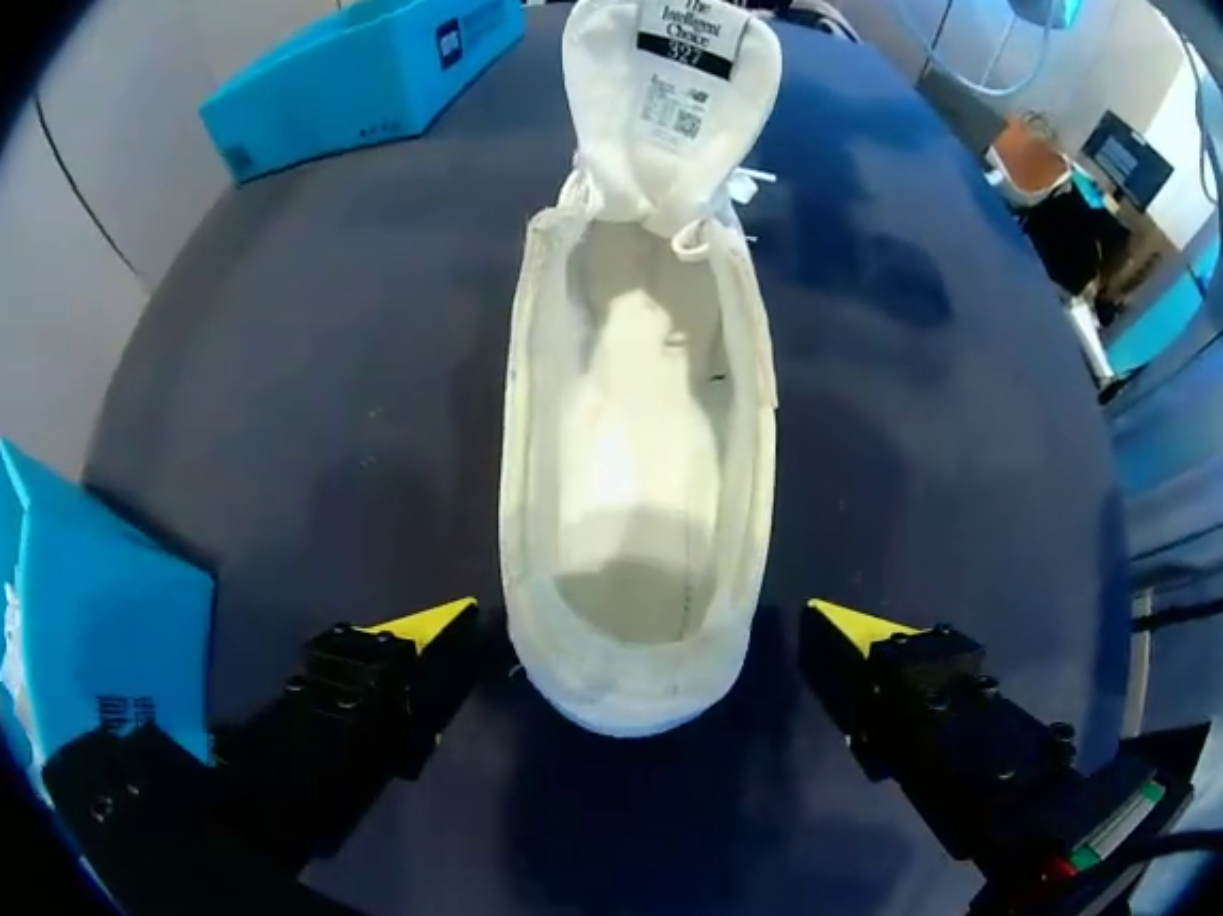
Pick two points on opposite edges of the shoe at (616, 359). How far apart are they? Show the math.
Real span ≈ 7.2 cm
Opposite edges: (507, 354), (775, 368)
Span in the image = √((775 - 507)² + (368 - 354)²) = 268 px
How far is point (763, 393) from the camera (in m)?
0.118
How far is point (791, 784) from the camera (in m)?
0.150
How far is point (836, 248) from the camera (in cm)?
27.6
